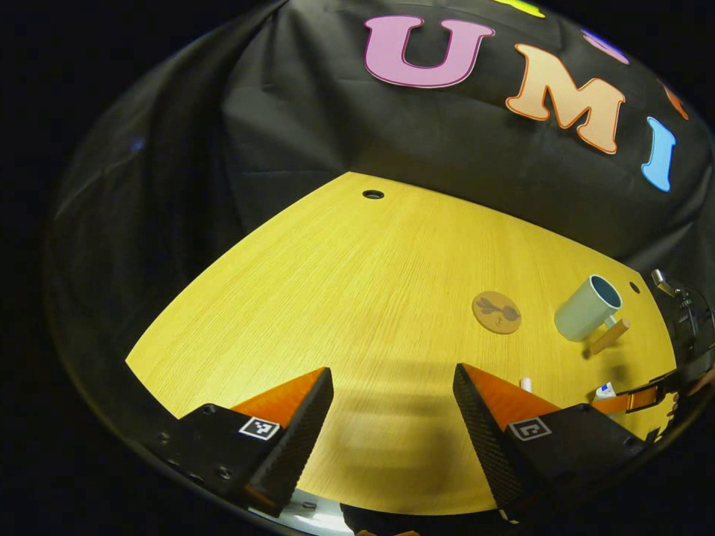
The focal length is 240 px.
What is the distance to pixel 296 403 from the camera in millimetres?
99

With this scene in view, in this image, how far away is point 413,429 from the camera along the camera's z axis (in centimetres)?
18.4

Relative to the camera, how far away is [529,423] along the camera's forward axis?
2.18 inches

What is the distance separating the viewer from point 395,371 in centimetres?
23.8

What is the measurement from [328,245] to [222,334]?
23.4 centimetres

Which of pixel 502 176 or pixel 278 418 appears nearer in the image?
pixel 278 418

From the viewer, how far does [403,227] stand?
0.457 m

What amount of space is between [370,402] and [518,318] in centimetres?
25.9

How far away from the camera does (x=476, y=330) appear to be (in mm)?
283

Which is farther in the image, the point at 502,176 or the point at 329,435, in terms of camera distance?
the point at 502,176

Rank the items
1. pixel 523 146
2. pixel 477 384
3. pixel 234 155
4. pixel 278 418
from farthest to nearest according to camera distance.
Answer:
1. pixel 234 155
2. pixel 523 146
3. pixel 477 384
4. pixel 278 418

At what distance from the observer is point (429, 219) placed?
1.623ft

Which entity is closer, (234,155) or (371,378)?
(371,378)

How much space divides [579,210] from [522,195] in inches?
7.51

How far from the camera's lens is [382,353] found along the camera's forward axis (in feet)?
0.837

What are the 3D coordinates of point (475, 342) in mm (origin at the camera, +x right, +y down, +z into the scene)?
(151, 110, 268)

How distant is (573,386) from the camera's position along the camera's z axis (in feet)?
0.638

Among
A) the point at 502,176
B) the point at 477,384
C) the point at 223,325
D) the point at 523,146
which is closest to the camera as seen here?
the point at 477,384

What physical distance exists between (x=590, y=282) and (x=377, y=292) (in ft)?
1.051

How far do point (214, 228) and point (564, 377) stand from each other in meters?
0.997

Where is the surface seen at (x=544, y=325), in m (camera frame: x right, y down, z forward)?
(0.295, 0.106, 0.286)

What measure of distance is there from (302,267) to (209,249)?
23.30 inches

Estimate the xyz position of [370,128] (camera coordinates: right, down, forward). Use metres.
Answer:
(0.017, -0.414, 0.525)
